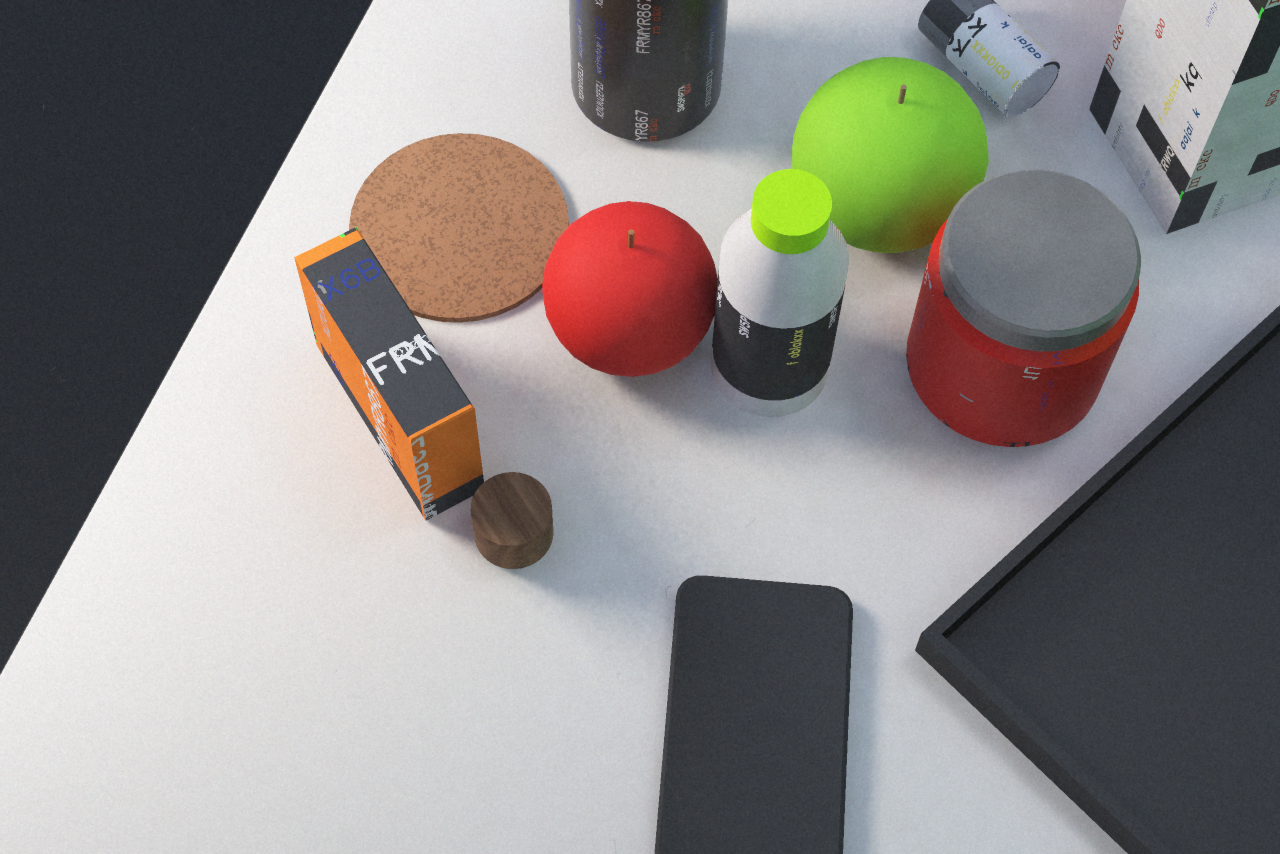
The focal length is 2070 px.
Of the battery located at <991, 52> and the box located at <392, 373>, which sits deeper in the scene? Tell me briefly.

I think the battery.

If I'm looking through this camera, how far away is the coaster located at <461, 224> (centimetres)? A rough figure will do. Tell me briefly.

92 cm.

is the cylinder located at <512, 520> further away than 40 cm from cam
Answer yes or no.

Yes

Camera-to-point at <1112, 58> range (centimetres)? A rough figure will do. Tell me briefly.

It's roughly 91 cm from the lens.

